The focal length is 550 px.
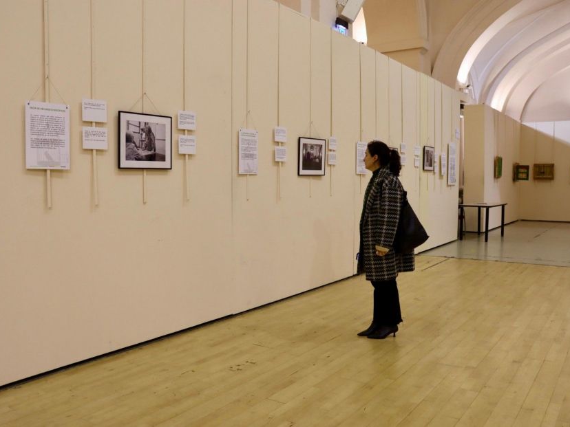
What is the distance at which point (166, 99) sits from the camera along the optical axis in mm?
5544

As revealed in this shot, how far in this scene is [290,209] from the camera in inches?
293

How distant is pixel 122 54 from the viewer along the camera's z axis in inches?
200

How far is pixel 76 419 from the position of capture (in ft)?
12.1

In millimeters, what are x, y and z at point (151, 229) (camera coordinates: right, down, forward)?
(-1320, 156, 5411)

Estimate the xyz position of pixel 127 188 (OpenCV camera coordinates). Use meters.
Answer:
(-1.48, -0.23, 5.18)

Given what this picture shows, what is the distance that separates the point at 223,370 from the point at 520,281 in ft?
19.5

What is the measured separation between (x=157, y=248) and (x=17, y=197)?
1.53 metres

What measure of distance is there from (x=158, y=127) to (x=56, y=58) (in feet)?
3.93

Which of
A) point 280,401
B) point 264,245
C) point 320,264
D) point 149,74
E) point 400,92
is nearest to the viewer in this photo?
point 280,401

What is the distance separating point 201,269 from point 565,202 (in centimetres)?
1910

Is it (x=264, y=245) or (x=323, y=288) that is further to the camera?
(x=323, y=288)

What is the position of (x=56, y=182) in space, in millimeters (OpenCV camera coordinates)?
(-1904, -258, 4558)

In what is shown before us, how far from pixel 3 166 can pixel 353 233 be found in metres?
6.00

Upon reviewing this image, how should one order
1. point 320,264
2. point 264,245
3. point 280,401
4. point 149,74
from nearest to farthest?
point 280,401 < point 149,74 < point 264,245 < point 320,264

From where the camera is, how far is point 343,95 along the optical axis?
342 inches

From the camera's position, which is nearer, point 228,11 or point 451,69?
point 228,11

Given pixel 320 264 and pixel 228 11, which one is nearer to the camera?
pixel 228 11

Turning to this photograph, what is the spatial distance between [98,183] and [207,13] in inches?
92.9

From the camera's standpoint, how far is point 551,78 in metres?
23.1

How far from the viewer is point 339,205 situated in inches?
341

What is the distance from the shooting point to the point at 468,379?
4541 mm

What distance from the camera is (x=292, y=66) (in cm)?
744
